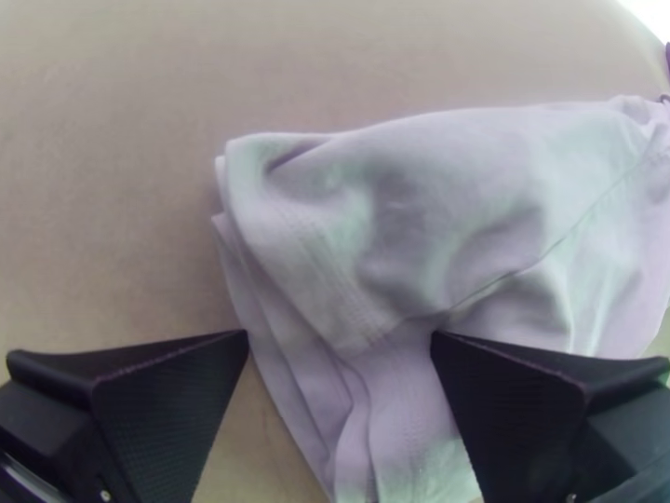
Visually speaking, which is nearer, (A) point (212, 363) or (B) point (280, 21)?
(A) point (212, 363)

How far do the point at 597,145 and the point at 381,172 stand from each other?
0.462ft

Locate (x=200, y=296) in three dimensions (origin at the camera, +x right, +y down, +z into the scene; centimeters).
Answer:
(-5.0, 1.7, 11.1)

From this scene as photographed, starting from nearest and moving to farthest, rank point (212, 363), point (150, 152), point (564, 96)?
point (212, 363) → point (150, 152) → point (564, 96)

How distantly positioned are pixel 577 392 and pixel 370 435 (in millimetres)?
71

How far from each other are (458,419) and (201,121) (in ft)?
0.452

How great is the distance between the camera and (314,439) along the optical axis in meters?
0.115

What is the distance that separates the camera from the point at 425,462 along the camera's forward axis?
9.1 centimetres

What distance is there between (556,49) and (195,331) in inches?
10.80

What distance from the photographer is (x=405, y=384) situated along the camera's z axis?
0.099m

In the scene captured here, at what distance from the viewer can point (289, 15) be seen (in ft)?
0.374

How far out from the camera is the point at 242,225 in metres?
0.093

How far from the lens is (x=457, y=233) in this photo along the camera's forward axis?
9.5 cm

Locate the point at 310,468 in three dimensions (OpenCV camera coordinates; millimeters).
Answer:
(-11, 97, 120)

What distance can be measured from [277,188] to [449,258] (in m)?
0.057

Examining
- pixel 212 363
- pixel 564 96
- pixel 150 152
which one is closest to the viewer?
pixel 212 363

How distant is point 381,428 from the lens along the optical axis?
9.4 cm

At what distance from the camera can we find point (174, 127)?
0.107 meters

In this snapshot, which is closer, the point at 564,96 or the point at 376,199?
the point at 376,199

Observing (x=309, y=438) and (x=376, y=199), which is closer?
(x=376, y=199)

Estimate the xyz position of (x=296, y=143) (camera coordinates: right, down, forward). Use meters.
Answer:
(-0.012, -0.034, 0.098)

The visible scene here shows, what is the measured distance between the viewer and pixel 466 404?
0.264 feet

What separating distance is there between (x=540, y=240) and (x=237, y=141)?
11.1 cm
